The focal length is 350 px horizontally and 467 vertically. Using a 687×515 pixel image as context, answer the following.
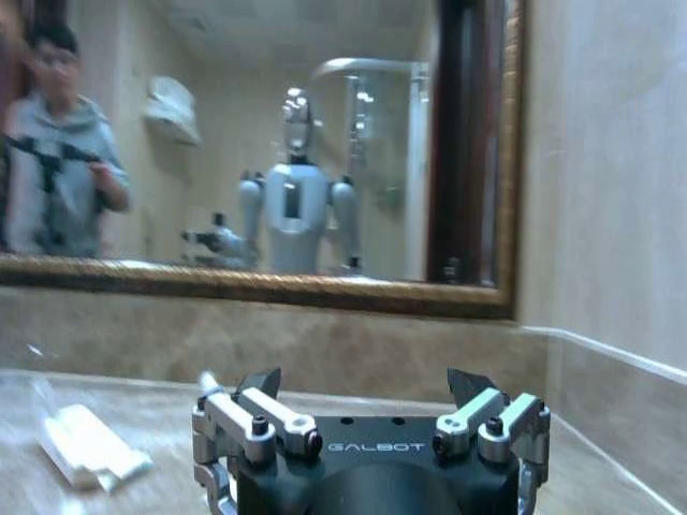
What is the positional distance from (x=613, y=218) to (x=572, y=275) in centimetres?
12.1

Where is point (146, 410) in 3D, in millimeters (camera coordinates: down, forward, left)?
(181, 577, 330)

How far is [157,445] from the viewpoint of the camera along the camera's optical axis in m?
0.482

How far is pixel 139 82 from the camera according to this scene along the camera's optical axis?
1.715m

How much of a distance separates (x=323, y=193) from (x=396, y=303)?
65.5 cm

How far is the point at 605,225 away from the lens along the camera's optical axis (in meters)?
0.575

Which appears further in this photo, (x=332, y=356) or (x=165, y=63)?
(x=165, y=63)

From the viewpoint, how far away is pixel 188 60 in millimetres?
2059

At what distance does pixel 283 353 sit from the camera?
68.6 cm

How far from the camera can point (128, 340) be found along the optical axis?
69.0cm

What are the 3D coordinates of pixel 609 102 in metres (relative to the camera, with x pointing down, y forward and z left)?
(-0.204, 0.579, -0.441)

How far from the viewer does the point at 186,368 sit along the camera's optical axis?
68.8 cm

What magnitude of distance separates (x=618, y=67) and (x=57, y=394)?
3.410 feet

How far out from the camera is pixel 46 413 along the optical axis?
1.788 feet

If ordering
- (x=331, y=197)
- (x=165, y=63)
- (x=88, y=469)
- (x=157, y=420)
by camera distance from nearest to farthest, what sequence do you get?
(x=88, y=469) → (x=157, y=420) → (x=331, y=197) → (x=165, y=63)

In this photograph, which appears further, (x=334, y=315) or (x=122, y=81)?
(x=122, y=81)

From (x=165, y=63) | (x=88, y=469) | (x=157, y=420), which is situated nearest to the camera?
(x=88, y=469)

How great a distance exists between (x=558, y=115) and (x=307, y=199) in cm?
78.3

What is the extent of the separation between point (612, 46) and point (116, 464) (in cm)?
86.1

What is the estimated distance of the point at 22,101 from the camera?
56.64 inches

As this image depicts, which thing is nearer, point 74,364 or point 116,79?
point 74,364

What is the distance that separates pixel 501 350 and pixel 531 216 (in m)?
0.212

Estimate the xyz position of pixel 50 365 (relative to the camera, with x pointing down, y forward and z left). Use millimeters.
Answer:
(151, 693, 587)
